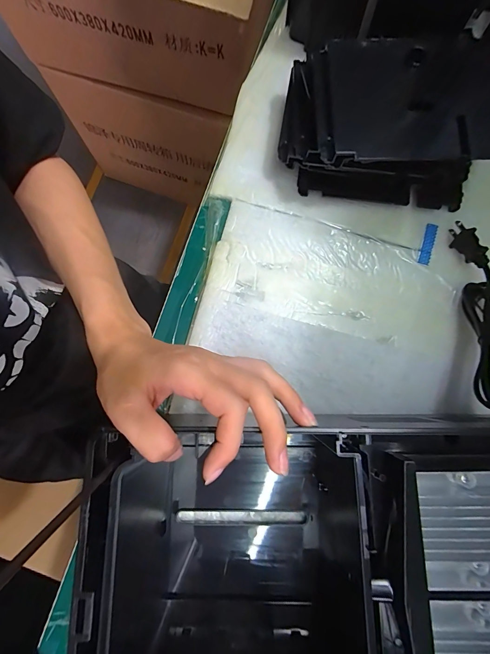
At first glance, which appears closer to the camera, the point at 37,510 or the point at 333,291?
the point at 333,291

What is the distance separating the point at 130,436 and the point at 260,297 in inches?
8.19

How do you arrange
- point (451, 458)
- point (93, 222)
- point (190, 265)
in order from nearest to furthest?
point (451, 458) → point (93, 222) → point (190, 265)

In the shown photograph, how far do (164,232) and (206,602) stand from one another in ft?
3.76

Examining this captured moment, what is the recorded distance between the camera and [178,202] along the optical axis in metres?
1.15

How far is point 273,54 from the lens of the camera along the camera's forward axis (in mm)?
402

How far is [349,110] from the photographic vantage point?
292 mm

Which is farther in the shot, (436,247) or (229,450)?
(436,247)

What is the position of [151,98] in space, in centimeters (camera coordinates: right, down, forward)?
(-22.9, -56.1, 75.8)

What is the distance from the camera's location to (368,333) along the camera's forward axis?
0.33 m

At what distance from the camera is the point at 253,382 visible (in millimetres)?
188

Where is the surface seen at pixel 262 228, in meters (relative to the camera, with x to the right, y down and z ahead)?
(0.020, -0.114, 0.357)

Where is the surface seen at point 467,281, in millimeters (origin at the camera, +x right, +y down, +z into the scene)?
(237, -49, 328)

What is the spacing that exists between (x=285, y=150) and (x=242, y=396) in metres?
0.28

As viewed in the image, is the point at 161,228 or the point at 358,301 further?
the point at 161,228

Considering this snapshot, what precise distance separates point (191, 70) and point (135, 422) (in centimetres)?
75.8

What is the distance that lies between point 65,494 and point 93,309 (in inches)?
25.42

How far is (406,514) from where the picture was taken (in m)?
0.19

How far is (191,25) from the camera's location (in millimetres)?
567

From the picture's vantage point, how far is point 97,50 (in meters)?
0.67

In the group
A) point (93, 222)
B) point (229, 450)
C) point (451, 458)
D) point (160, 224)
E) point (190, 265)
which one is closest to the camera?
point (229, 450)

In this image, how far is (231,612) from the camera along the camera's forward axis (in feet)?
0.91

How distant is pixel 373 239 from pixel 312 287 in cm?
9.0
